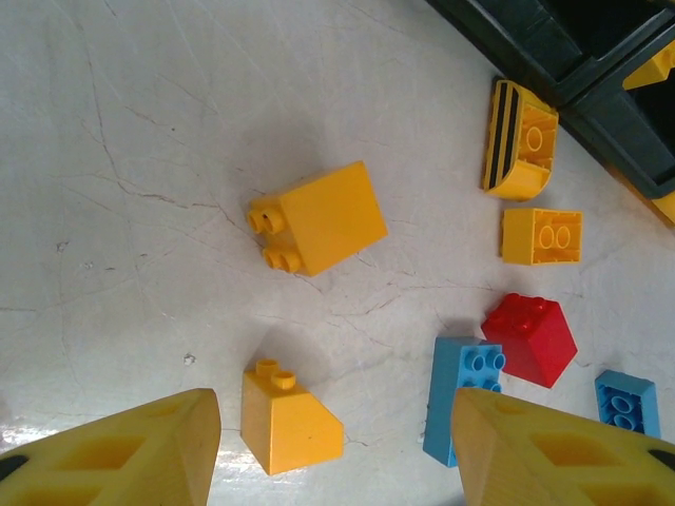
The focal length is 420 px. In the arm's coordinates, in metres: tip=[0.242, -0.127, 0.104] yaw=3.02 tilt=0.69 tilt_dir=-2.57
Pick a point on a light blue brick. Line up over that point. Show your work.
Light blue brick: pixel (465, 363)
Going straight down, the gripper lands at: (218, 336)
Offset right in the image: about 0.119 m
Offset up in the image: about -0.025 m
Image right, in the arm's axes = (cos(yaw), sin(yaw)) = (cos(3.02), sin(3.02)) = (-0.993, 0.121)
Image up, in the arm's axes = (-sin(yaw), cos(yaw)) = (-0.121, -0.993)
Move = offset right * image right + offset up * image up = 0.119 * (-0.993, 0.121) + (-0.025) * (-0.121, -0.993) = (-0.115, 0.039) m
Goal = tip + move = (0.242, -0.127) + (-0.115, 0.039) = (0.127, -0.088) m
Distance to move = sqrt((-0.115)^2 + 0.039^2) = 0.121 m
Lined up already (within 0.02 m)? 0.121 >= 0.02, so no
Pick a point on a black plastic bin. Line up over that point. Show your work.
Black plastic bin: pixel (624, 127)
Going straight down, the gripper lands at: (218, 336)
Offset right in the image: about 0.220 m
Offset up in the image: about 0.102 m
Image right, in the arm's axes = (cos(yaw), sin(yaw)) = (cos(3.02), sin(3.02)) = (-0.993, 0.121)
Image up, in the arm's axes = (-sin(yaw), cos(yaw)) = (-0.121, -0.993)
Move = offset right * image right + offset up * image up = 0.220 * (-0.993, 0.121) + 0.102 * (-0.121, -0.993) = (-0.231, -0.075) m
Goal = tip + move = (0.242, -0.127) + (-0.231, -0.075) = (0.011, -0.202) m
Distance to move = sqrt((-0.231)^2 + (-0.075)^2) = 0.243 m
Lined up already (within 0.02 m)? 0.243 >= 0.02, so no
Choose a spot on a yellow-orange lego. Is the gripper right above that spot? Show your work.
Yellow-orange lego: pixel (327, 218)
Going straight down, the gripper lands at: (218, 336)
Offset right in the image: about 0.031 m
Offset up in the image: about 0.046 m
Image right, in the arm's axes = (cos(yaw), sin(yaw)) = (cos(3.02), sin(3.02)) = (-0.993, 0.121)
Image up, in the arm's axes = (-sin(yaw), cos(yaw)) = (-0.121, -0.993)
Move = offset right * image right + offset up * image up = 0.031 * (-0.993, 0.121) + 0.046 * (-0.121, -0.993) = (-0.036, -0.042) m
Goal = tip + move = (0.242, -0.127) + (-0.036, -0.042) = (0.206, -0.169) m
Distance to move = sqrt((-0.036)^2 + (-0.042)^2) = 0.055 m
Lined up (within 0.02 m)? 0.055 >= 0.02, so no
